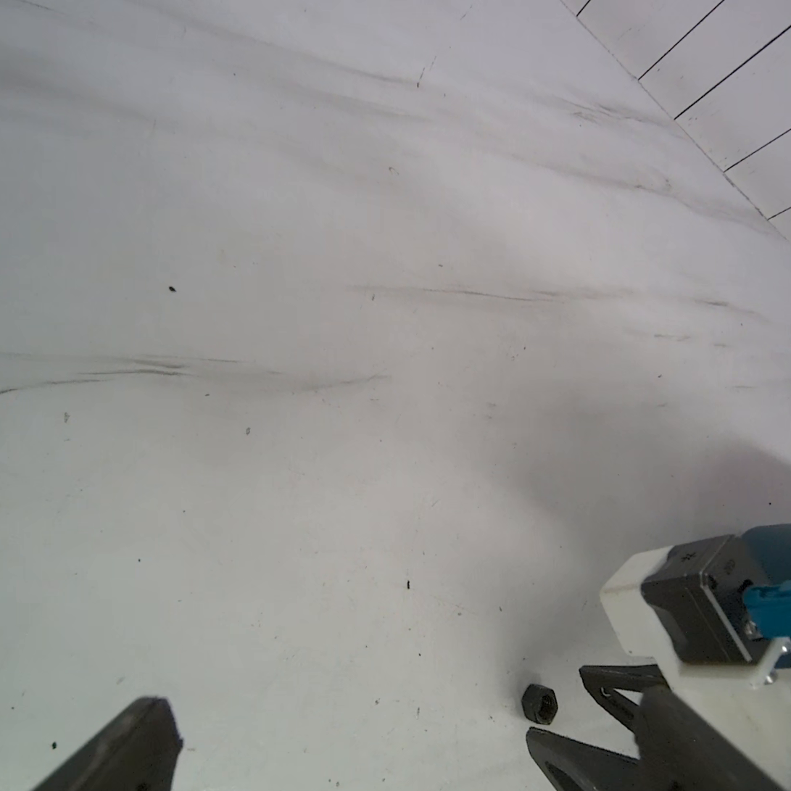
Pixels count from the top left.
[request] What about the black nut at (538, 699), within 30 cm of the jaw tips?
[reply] yes
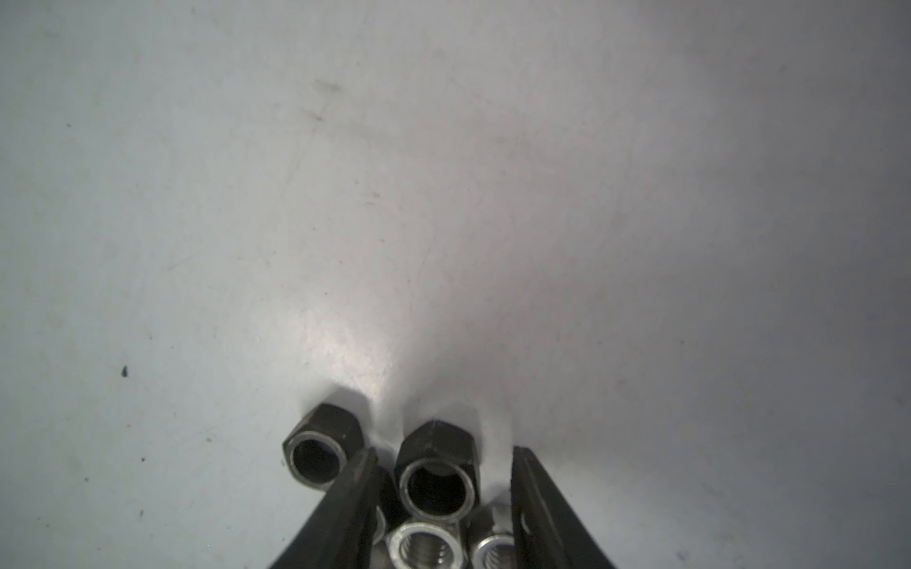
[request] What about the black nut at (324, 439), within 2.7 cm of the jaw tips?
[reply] no
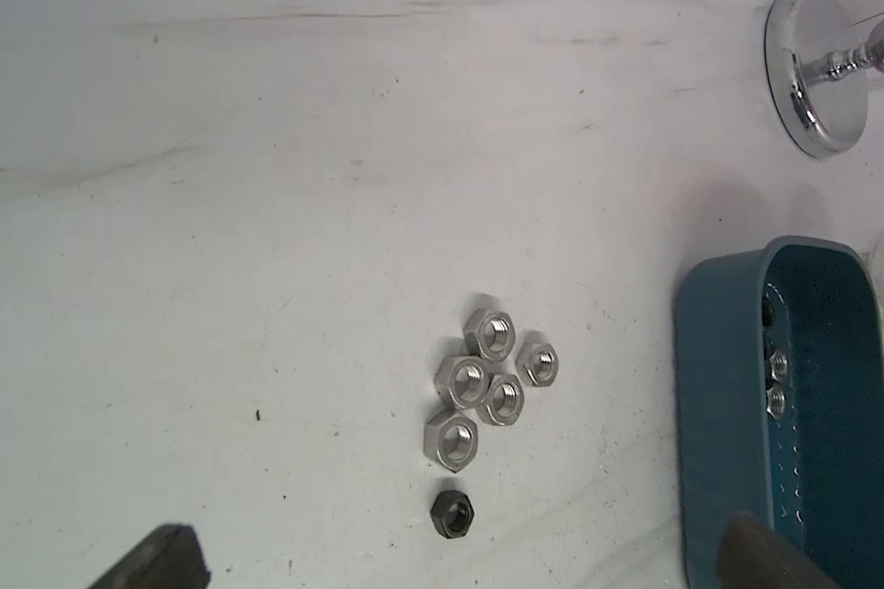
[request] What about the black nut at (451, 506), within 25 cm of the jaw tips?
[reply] yes
